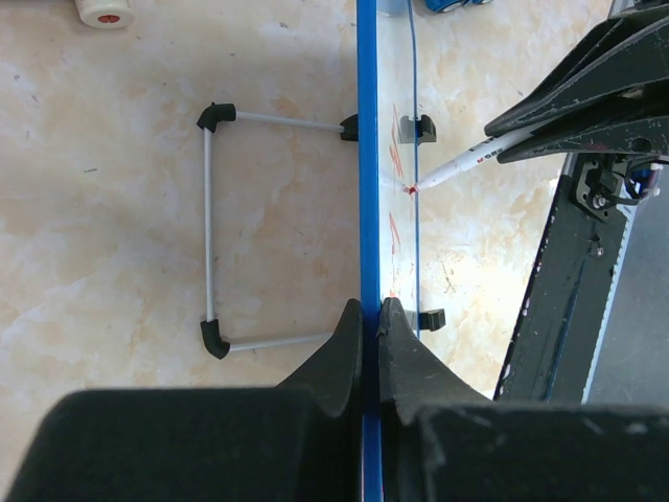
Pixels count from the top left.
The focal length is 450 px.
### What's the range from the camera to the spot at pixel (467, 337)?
The camera is separated from the spot at pixel (467, 337) by 38.9 centimetres.

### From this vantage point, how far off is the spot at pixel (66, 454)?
The depth of the spot at pixel (66, 454) is 3.3 centimetres.

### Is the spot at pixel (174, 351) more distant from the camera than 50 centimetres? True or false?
False

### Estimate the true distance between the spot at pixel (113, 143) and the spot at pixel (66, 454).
The segment joining the spot at pixel (113, 143) and the spot at pixel (66, 454) has a length of 27.1 centimetres.

